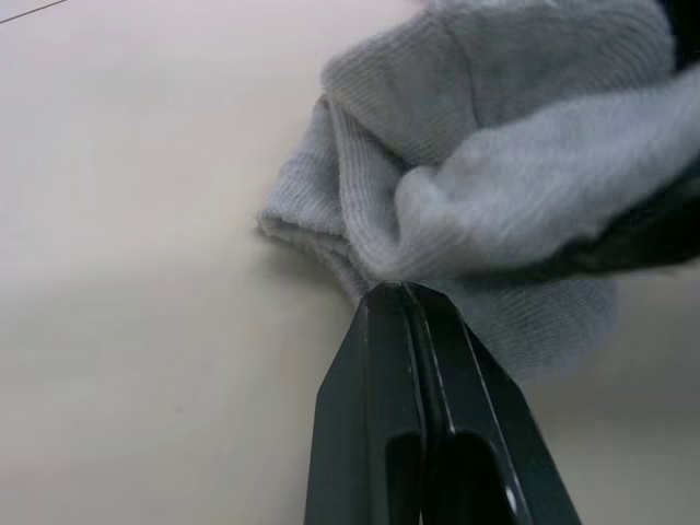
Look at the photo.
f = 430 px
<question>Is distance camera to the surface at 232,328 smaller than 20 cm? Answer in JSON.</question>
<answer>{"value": true}</answer>
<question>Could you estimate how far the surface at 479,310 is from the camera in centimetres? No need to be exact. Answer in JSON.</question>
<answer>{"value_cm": 9}</answer>
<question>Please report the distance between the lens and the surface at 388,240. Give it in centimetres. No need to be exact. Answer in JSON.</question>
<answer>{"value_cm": 8}</answer>
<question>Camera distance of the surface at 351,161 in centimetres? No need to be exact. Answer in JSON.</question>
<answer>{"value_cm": 9}</answer>
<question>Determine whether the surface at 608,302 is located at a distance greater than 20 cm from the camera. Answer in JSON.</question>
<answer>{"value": false}</answer>
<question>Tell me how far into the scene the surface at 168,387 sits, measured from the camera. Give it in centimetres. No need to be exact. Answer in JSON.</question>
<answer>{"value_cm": 9}</answer>
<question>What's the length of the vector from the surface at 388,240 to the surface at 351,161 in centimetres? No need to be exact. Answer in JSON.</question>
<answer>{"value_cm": 2}</answer>
